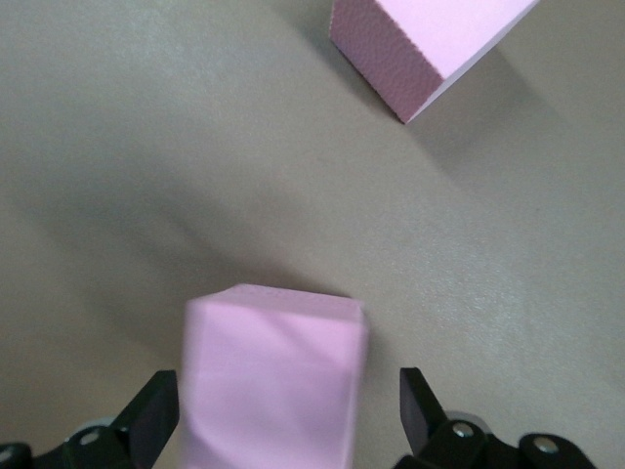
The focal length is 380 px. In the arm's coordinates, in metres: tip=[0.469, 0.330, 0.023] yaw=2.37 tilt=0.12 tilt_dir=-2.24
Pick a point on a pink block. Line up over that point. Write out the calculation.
Pink block: pixel (273, 376)
Where the gripper would land: (289, 373)
Error right in the picture: about -0.003 m
Error up in the picture: about 0.011 m
Picture right, in the arm's axes = (cos(yaw), sin(yaw)) = (cos(2.37), sin(2.37)) = (-0.717, 0.697)
Picture up, in the arm's axes = (-sin(yaw), cos(yaw)) = (-0.697, -0.717)
Move = error right * picture right + error up * picture up = -0.003 * (-0.717, 0.697) + 0.011 * (-0.697, -0.717) = (-0.006, -0.010) m
Target = tip + move = (0.469, 0.330) + (-0.006, -0.010) = (0.463, 0.320) m
Length of the move = sqrt((-0.006)^2 + (-0.010)^2) = 0.012 m
Lined up already (within 0.02 m)? 0.012 < 0.02, so yes
